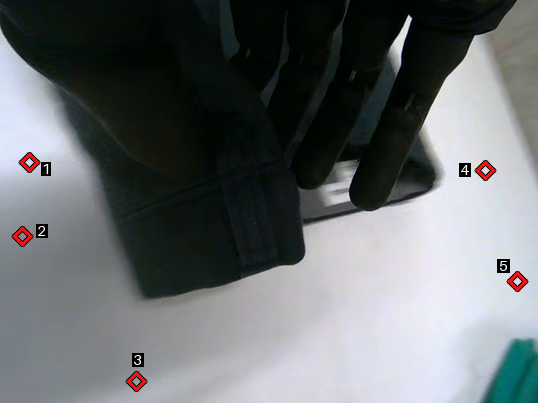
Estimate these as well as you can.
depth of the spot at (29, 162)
20.1 cm.

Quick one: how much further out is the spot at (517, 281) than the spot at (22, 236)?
28.6 cm.

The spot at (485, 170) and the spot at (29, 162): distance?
57.3 cm.

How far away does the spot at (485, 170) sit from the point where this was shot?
50.6 cm.

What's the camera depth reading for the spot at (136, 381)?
20.3 cm.

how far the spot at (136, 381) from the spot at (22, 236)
11.1 cm.

